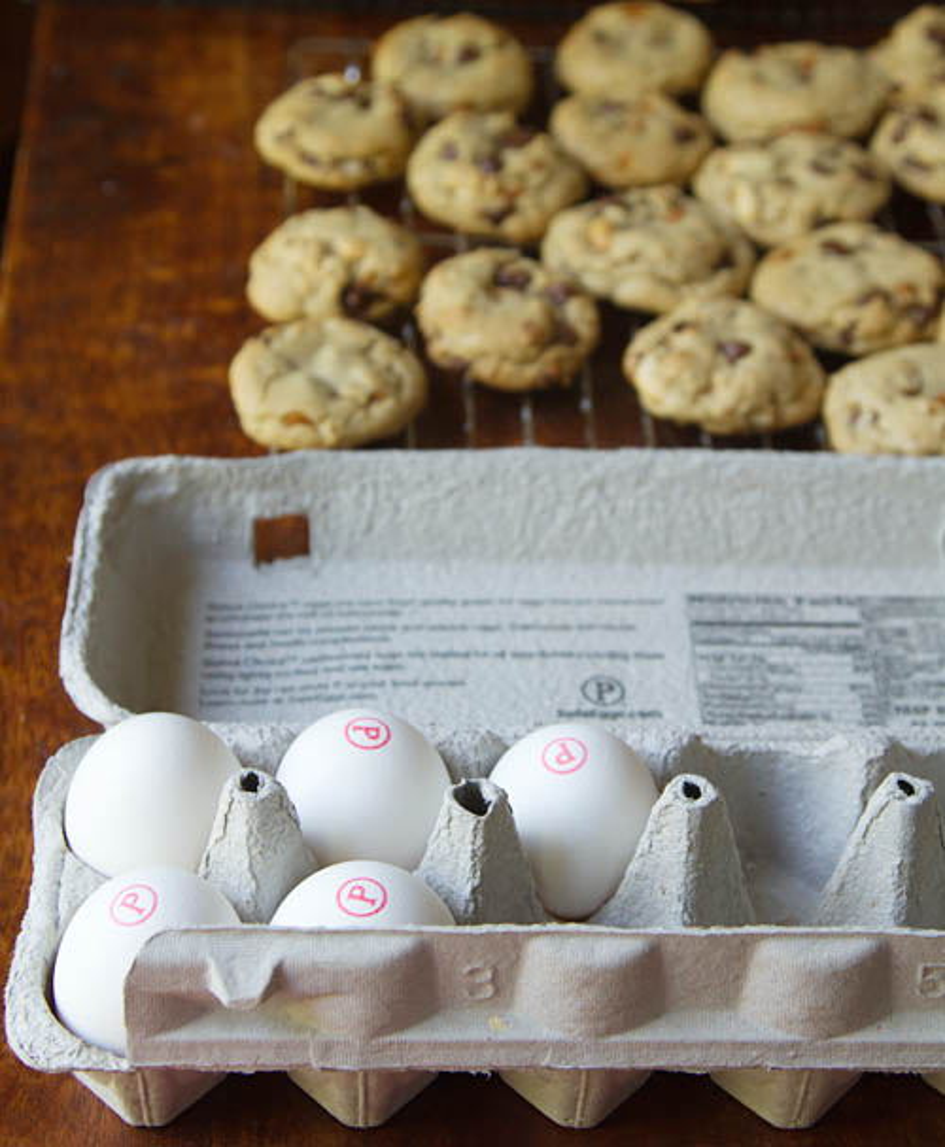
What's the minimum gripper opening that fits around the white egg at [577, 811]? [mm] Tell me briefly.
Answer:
Somewhere near 49 mm.
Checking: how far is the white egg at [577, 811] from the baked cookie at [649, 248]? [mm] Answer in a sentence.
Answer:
My estimate is 292 mm.
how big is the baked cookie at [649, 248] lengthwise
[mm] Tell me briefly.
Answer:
Around 74 mm, longest side.
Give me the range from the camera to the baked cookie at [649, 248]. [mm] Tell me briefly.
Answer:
Estimated at 812 mm.
